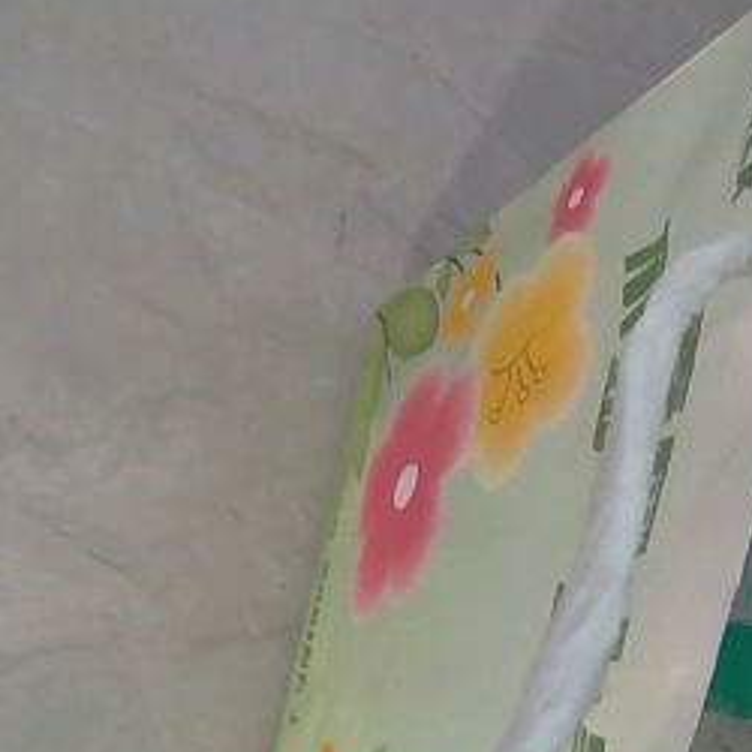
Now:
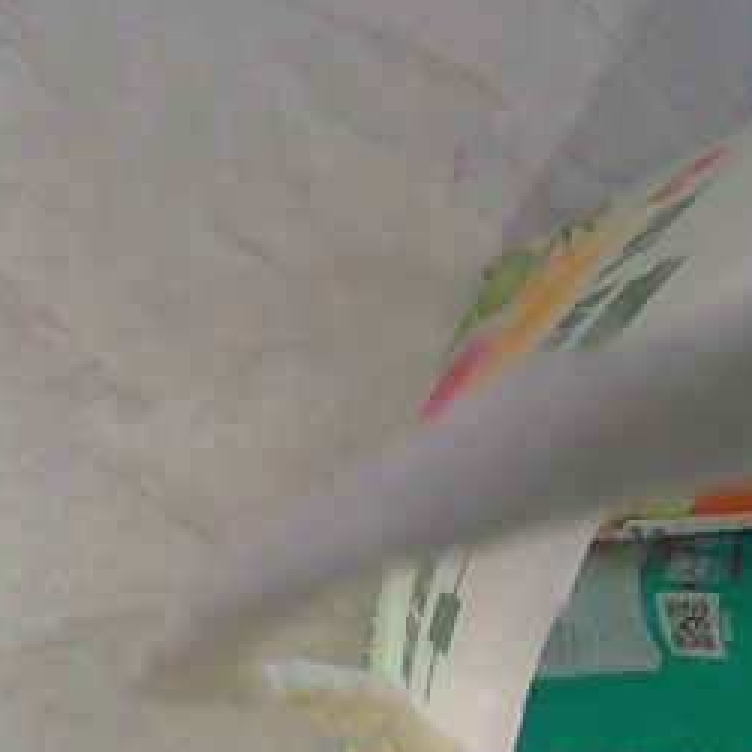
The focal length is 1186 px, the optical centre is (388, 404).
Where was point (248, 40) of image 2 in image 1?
[145, 123]
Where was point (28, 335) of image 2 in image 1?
out of view
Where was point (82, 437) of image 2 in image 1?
[4, 485]
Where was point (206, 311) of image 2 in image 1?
[115, 366]
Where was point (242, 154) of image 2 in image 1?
[143, 224]
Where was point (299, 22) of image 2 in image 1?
[191, 106]
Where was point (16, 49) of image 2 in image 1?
out of view
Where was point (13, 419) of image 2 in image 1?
out of view
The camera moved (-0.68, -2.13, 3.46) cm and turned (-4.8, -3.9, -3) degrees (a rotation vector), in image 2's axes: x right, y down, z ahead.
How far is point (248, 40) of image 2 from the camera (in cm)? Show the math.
In image 1: (145, 123)
Lens distortion: small
Without the rotation = (145, 123) rotated by (4.8, 3.9, 3) degrees = (241, 9)
Disparity in y = 9 - 40 = -31 px
Pixels from centre = 9 - 404 = -395 px
Depth = (focal length * move down - pixels from centre * move ahead) / disparity = (1186 * (-2.13) - (-395) * 3.46) / (-31) = (-2526.18 - (-1366.7)) / (-31) = -1159.48 / (-31) = 37.4 cm
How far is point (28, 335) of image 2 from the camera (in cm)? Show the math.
In image 1: out of view, so can't triangulate
Depth ≈ 34.3 cm
